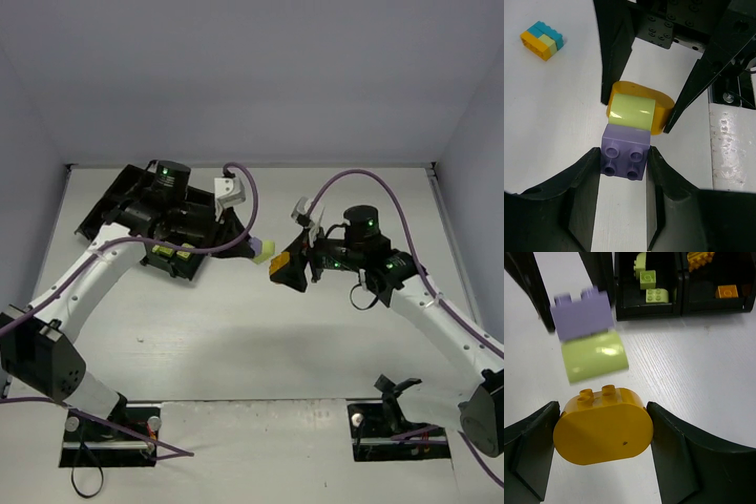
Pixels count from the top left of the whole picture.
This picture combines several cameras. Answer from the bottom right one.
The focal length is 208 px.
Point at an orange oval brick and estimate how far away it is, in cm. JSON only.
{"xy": [603, 427], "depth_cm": 12.5}
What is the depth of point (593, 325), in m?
0.114
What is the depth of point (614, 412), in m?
0.122
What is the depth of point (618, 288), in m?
0.371
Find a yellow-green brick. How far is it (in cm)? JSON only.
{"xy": [593, 356], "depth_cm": 10.6}
